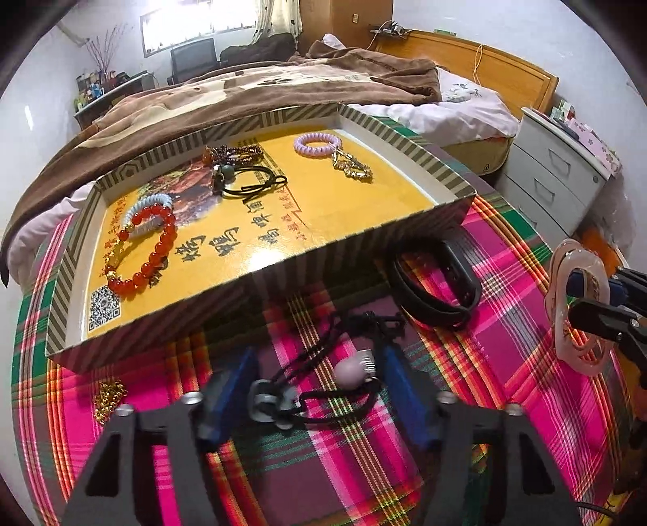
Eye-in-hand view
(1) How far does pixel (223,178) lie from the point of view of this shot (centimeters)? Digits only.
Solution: 19.7
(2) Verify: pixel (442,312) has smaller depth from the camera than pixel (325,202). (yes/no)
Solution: yes
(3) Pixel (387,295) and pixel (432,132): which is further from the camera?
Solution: pixel (432,132)
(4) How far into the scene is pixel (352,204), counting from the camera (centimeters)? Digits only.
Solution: 18.7
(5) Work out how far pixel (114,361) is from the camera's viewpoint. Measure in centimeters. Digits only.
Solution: 11.2
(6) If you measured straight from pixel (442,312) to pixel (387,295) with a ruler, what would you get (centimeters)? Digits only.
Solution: 3.7
